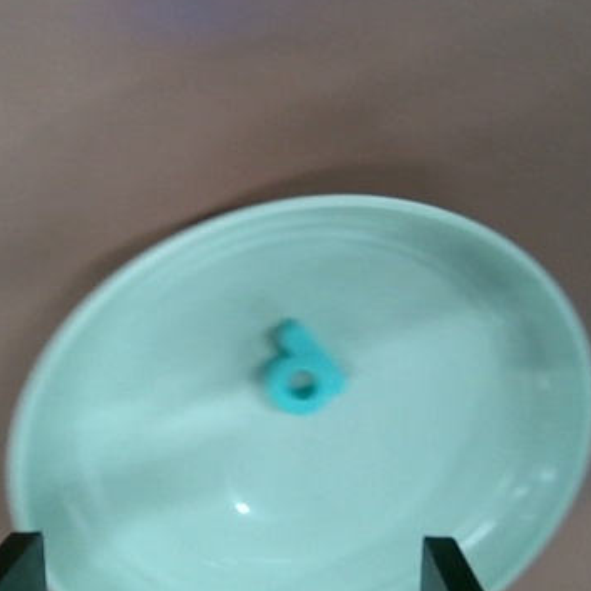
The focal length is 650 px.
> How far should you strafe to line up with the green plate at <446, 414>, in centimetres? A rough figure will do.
The lateral offset of the green plate at <446, 414> from the gripper fingertips is 7 cm right.
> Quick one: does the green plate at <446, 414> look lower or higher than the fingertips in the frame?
In the frame, the green plate at <446, 414> appears higher than the fingertips.
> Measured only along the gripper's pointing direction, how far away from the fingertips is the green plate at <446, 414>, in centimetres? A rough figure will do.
For the fingertips to be even with the green plate at <446, 414>, the arm must advance 8 cm.
